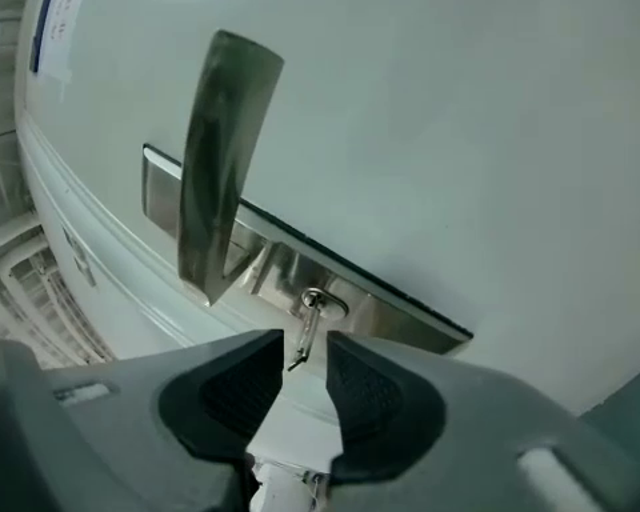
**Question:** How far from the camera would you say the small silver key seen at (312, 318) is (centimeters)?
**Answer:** About 15.6cm

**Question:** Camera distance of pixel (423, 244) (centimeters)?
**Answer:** About 11.5cm

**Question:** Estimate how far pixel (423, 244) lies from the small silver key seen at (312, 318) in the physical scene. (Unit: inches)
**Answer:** About 3.8in

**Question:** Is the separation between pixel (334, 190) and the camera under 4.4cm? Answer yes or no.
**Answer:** No

